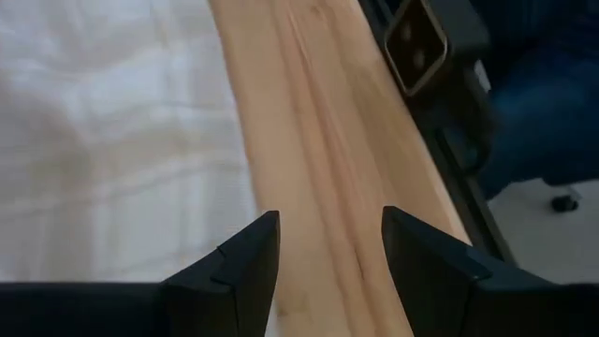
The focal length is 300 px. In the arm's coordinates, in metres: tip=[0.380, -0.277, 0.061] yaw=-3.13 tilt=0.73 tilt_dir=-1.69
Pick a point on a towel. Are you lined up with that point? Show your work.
Towel: pixel (111, 140)
Where the gripper would land, going straight down: (307, 246)
Error right in the picture ~ -0.112 m
Error up in the picture ~ 0.056 m
Picture right, in the arm's axes = (cos(yaw), sin(yaw)) = (cos(-3.13), sin(-3.13)) = (-1.000, -0.012)
Picture up, in the arm's axes = (-sin(yaw), cos(yaw)) = (0.012, -1.000)
Move = error right * picture right + error up * picture up = -0.112 * (-1.000, -0.012) + 0.056 * (0.012, -1.000) = (0.113, -0.055) m
Target = tip + move = (0.380, -0.277) + (0.113, -0.055) = (0.493, -0.332) m
Distance to move = sqrt(0.113**2 + (-0.055)**2) = 0.126 m
Lined up (within 0.02 m)? 0.126 >= 0.02, so no
